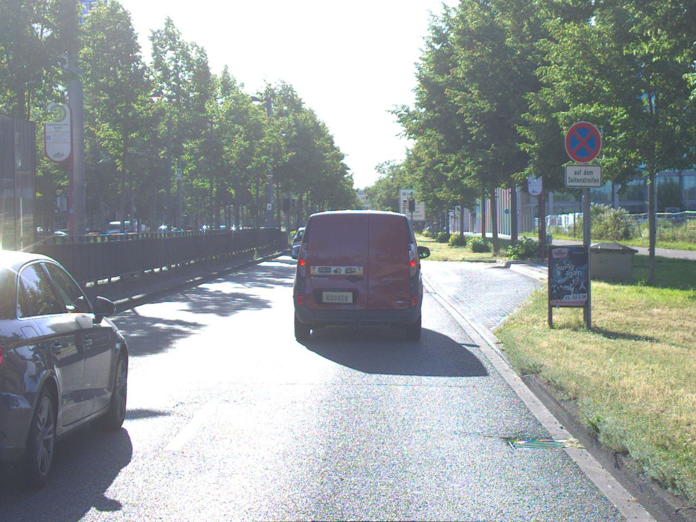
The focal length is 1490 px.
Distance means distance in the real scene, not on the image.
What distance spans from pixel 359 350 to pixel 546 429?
6.89 meters

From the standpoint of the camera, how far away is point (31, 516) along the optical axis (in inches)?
314

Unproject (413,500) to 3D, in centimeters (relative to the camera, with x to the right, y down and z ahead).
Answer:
(38, 137, 863)

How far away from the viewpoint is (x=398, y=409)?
42.3 ft

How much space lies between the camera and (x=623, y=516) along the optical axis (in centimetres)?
820

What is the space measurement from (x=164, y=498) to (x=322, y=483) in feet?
3.52

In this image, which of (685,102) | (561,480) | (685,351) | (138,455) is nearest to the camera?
(561,480)

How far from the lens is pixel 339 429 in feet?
37.7

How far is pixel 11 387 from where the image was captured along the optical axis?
312 inches

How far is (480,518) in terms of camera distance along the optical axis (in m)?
8.13

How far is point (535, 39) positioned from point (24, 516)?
4545 cm

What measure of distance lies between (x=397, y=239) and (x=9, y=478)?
1176 centimetres

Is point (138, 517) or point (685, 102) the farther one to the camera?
point (685, 102)

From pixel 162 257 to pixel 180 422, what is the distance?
2306 centimetres

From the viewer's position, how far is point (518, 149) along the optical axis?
52.3 m

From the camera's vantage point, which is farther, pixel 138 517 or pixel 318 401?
pixel 318 401

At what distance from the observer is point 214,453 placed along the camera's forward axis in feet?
34.0

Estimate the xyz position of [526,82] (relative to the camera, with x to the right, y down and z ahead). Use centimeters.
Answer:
(621, -619, 5190)

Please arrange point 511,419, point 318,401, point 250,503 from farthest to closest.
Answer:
point 318,401 → point 511,419 → point 250,503

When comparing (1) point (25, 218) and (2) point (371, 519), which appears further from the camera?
(1) point (25, 218)

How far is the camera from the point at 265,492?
9.03 m

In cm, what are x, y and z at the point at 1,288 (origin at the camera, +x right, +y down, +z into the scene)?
(-199, 15, 858)

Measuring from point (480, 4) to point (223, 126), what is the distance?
51.2 feet
